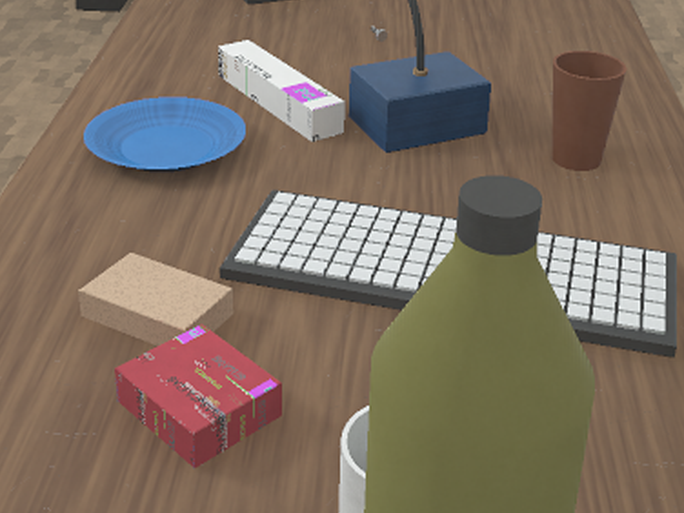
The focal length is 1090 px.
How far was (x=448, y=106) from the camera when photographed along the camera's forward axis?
3.536 feet

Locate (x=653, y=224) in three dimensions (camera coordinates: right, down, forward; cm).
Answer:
(28.1, -2.8, 97.5)

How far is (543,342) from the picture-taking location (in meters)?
0.399

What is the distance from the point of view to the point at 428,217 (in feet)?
3.098

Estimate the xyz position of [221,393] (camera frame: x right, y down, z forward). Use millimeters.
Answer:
(-78, 88, 729)

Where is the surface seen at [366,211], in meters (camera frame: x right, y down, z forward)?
(0.021, -0.039, 0.950)

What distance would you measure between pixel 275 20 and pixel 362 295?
61.8 cm

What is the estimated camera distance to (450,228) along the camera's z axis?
93.0cm

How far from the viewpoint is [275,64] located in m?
1.164

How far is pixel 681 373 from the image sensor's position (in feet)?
2.627

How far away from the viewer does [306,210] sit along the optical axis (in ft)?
3.116

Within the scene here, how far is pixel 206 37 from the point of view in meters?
1.319

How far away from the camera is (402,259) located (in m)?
0.889
